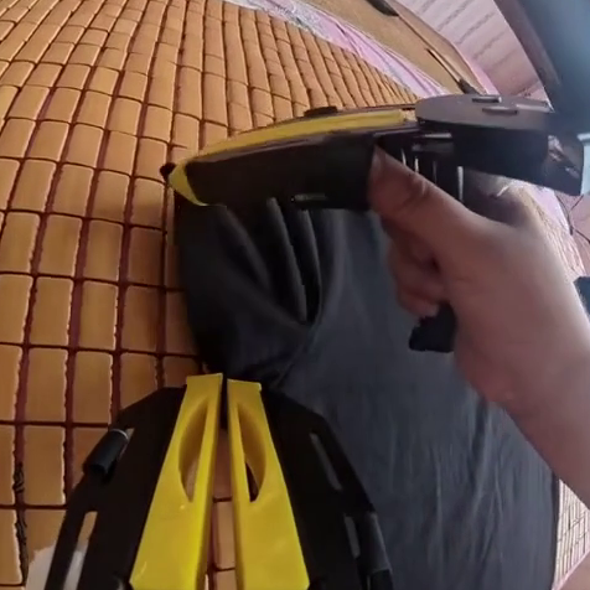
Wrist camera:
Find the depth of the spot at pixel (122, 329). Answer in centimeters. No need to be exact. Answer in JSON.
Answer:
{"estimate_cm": 17}
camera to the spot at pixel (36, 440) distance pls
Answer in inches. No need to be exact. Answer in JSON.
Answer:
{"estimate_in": 5}
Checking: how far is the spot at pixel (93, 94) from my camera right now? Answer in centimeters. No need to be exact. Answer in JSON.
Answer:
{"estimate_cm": 22}
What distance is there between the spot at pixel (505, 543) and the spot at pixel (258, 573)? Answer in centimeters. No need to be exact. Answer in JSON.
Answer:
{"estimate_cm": 39}
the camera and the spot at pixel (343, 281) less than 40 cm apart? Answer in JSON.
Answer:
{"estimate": true}
